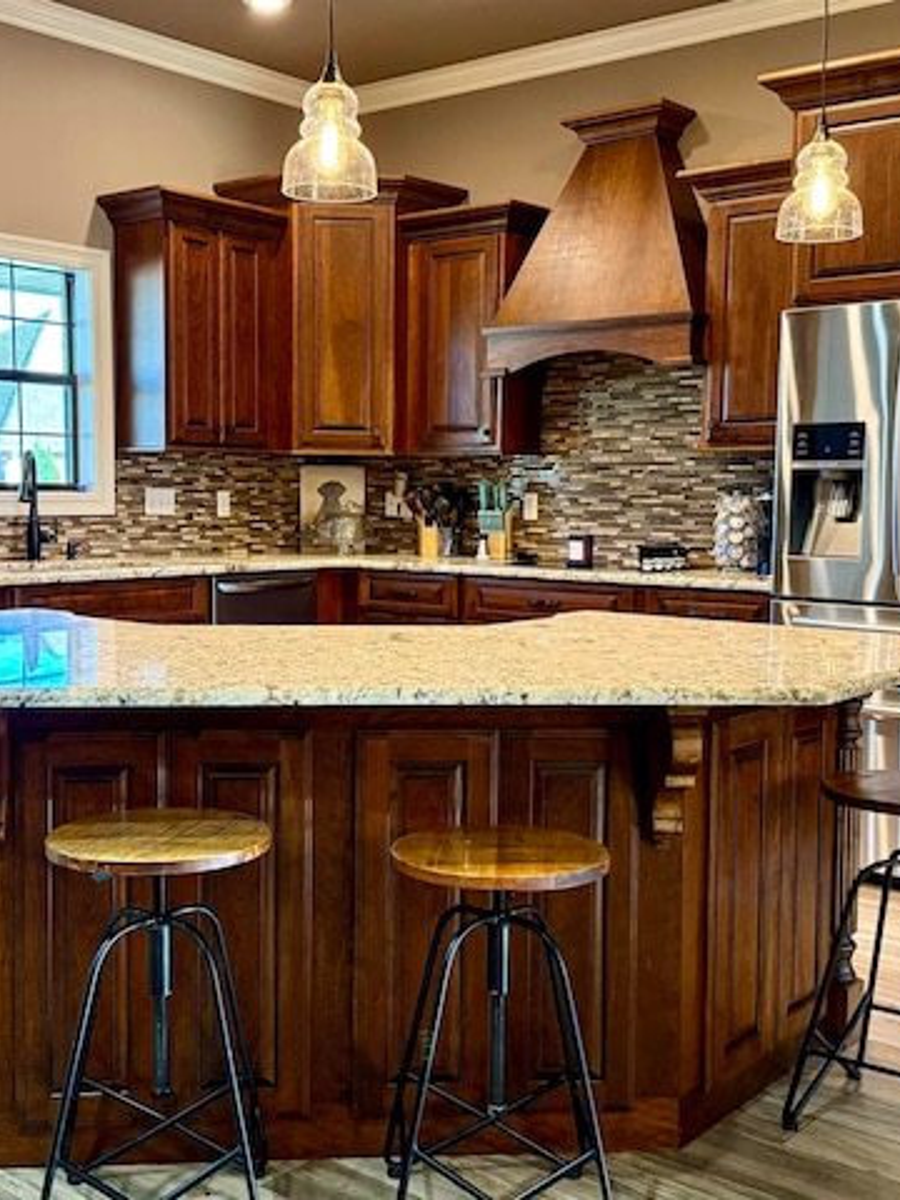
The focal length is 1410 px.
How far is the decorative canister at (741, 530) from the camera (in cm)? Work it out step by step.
Edge pixels: (741, 490), (741, 572)
Real size ≈ 31.3 cm
Size in pixels = 572 - 490 = 82 px
Distance from the camera = focal length · real size / size in pixels = 1410 · 31.3 / 82 = 538.2 cm
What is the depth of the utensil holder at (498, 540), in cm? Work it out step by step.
Edge pixels: (496, 510), (496, 563)
Real size ≈ 23.4 cm
Size in pixels = 563 - 510 = 53 px
Distance from the camera = focal length · real size / size in pixels = 1410 · 23.4 / 53 = 622.5 cm
